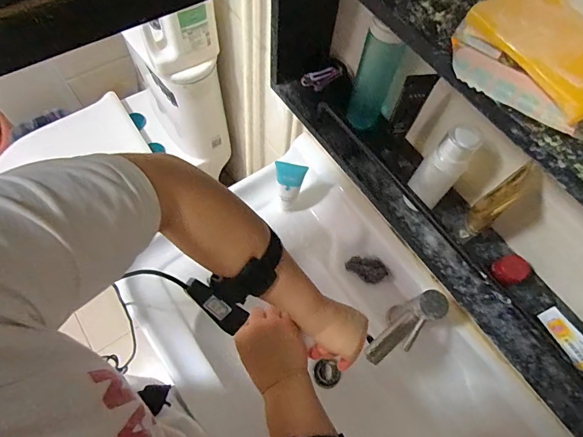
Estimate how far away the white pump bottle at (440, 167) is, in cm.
44.2
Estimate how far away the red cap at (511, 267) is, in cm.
46.0
